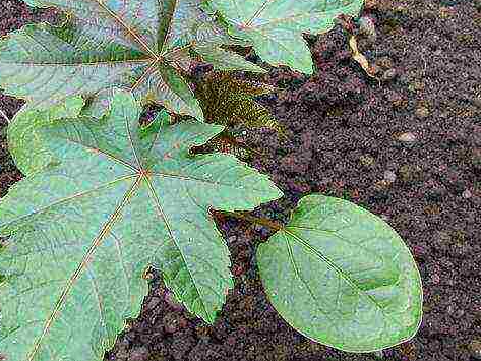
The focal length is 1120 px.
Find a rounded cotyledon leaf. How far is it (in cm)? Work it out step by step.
Position in the image: (343, 276)
Edge pixels: (280, 231), (414, 333)
Size in pixels = √((414 − 280)² + (333 − 231)²) = 168 px
Physical size ≈ 7.0 cm
Depth = focal length × physical size / size in pixels = 1120 × 7.0 / 168 = 46.7 cm
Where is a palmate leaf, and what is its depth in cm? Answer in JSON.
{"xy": [103, 24], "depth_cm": 46.5}
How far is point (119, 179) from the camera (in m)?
0.435
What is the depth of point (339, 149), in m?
0.583
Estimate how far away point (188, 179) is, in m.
0.429
